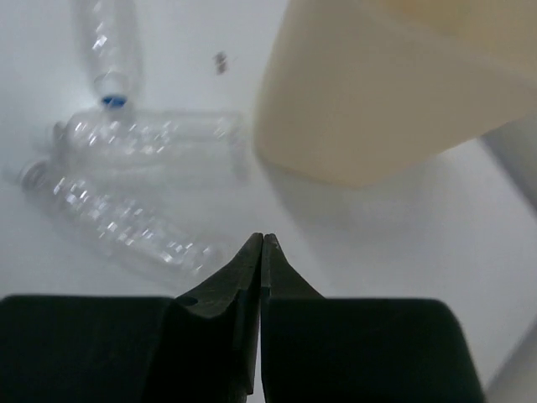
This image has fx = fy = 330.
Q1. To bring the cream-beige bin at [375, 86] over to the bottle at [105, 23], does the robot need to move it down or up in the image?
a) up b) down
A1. a

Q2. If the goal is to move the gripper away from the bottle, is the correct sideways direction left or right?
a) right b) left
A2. a

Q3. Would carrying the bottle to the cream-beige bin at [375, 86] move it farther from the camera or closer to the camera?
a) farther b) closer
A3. b

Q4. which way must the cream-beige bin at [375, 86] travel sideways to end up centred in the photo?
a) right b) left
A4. b

